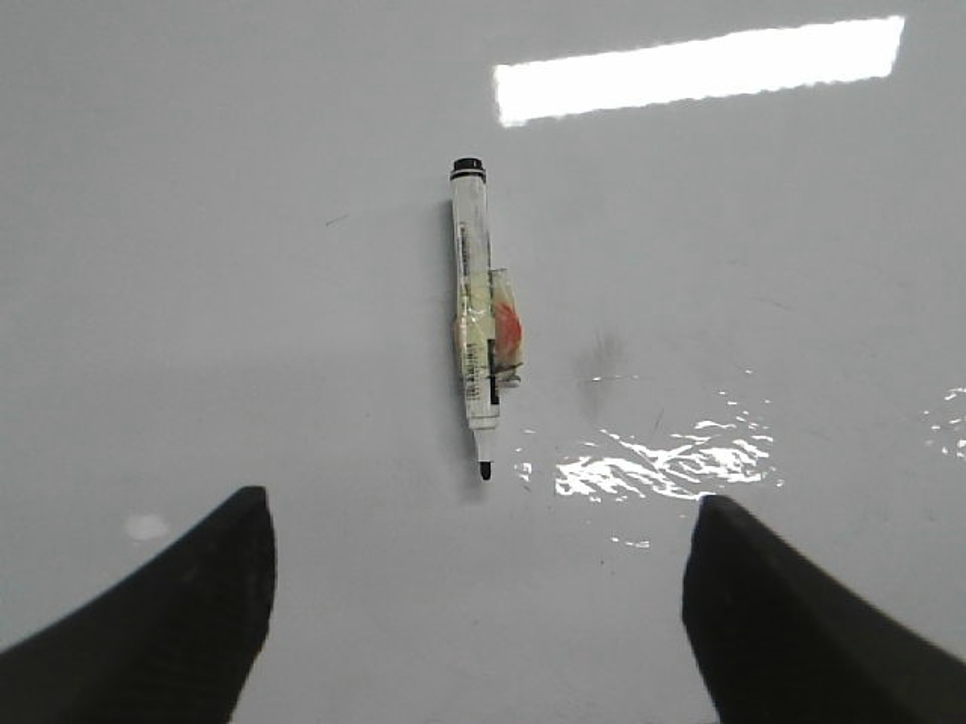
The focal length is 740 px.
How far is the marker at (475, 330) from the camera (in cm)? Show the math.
Physical size ≈ 13.4 cm
Opposite edges: (468, 158), (481, 476)
Apparent size = √((481 − 468)² + (476 − 158)²) = 318 px
Depth = focal length × physical size / apparent size = 740 × 13.4 / 318 = 31.2 cm
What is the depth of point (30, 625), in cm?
32.2
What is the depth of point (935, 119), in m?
0.35
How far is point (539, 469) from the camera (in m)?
0.33
